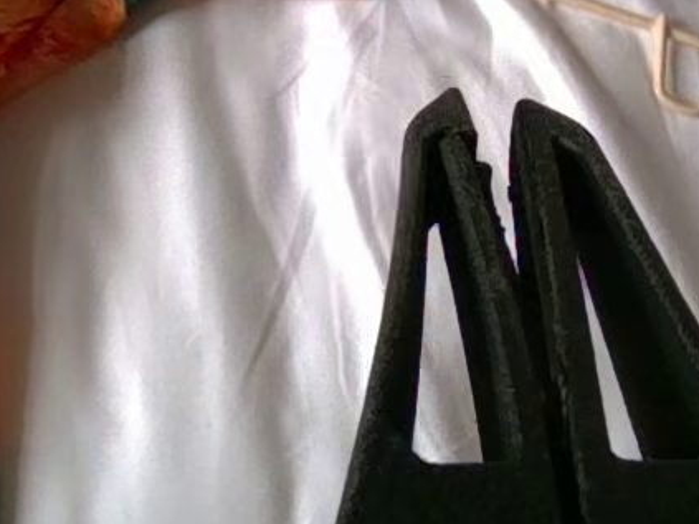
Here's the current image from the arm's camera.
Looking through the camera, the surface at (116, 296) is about 37cm away.
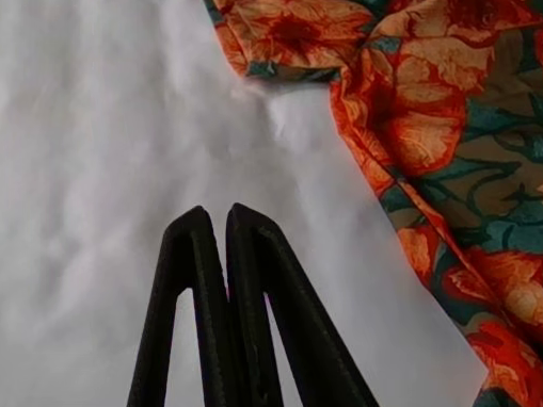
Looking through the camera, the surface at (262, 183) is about 41cm away.
